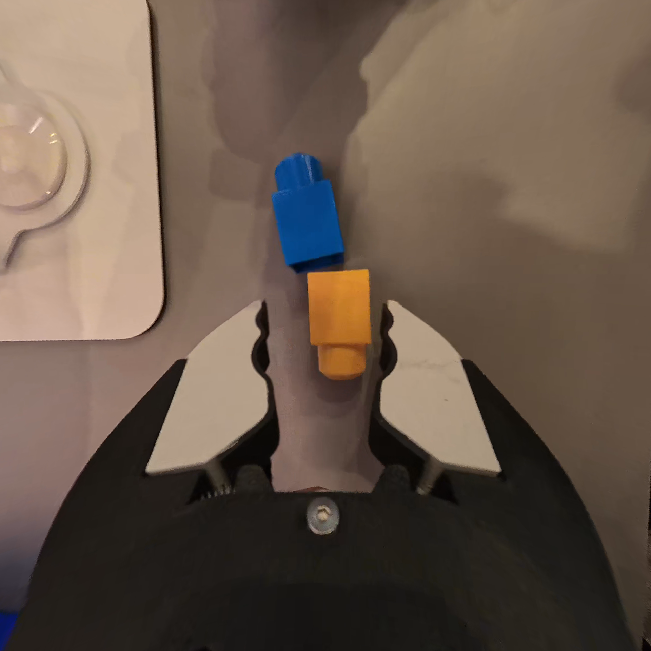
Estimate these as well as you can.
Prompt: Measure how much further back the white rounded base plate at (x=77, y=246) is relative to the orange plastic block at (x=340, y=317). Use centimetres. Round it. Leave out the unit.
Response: 4

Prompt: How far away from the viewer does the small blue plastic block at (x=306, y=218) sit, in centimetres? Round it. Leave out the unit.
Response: 14

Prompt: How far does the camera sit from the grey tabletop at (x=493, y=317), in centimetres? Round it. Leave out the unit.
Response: 17

